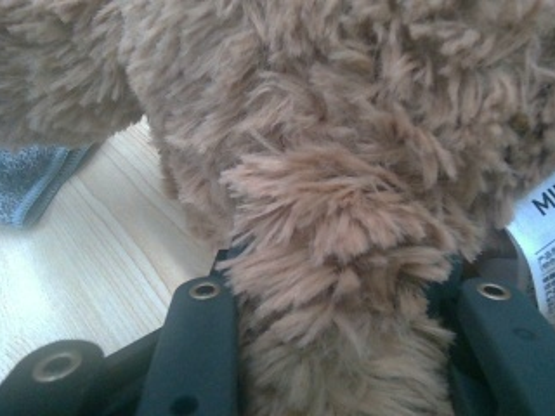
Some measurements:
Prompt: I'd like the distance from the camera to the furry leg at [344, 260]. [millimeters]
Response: approximately 67mm

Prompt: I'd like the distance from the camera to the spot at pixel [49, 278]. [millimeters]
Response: approximately 176mm

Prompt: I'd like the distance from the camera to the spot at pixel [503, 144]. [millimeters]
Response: approximately 67mm

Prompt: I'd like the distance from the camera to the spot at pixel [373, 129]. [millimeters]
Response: approximately 70mm

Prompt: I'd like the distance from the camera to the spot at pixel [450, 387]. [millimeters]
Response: approximately 66mm

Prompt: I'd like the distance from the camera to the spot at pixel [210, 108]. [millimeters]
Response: approximately 81mm

